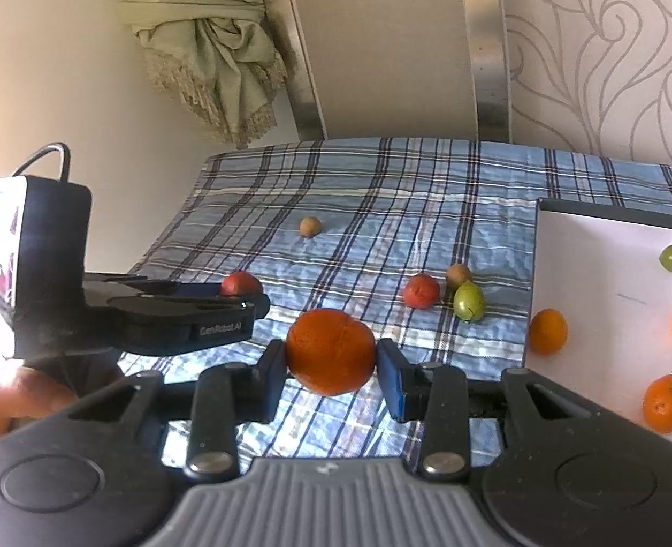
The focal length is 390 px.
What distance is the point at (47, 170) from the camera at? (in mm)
451
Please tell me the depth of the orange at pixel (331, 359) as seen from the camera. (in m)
0.123
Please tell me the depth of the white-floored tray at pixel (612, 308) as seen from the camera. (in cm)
27.9
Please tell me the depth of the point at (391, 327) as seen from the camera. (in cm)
32.9
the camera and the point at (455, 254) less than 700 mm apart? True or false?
True.
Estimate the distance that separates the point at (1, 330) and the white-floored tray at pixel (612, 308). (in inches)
15.9
